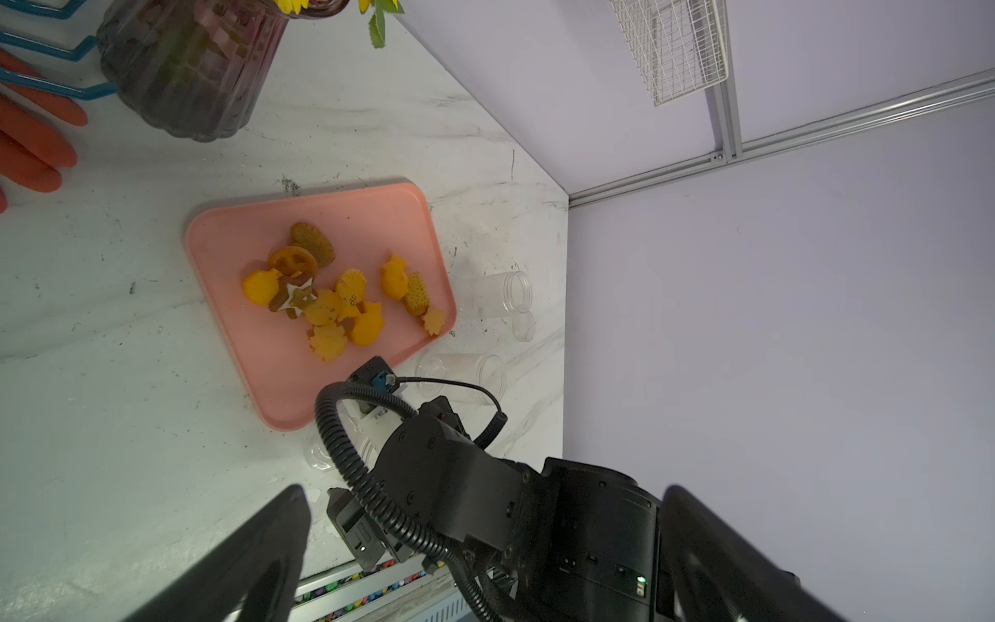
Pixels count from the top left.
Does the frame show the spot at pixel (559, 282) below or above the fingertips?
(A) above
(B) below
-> (A) above
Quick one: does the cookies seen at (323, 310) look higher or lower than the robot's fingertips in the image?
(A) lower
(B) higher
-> (B) higher
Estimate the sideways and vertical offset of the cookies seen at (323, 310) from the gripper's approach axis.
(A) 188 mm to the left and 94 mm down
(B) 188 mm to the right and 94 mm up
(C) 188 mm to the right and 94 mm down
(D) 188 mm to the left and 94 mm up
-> (A) 188 mm to the left and 94 mm down
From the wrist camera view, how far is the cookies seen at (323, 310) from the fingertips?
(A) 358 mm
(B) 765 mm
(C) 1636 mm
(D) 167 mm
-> (A) 358 mm
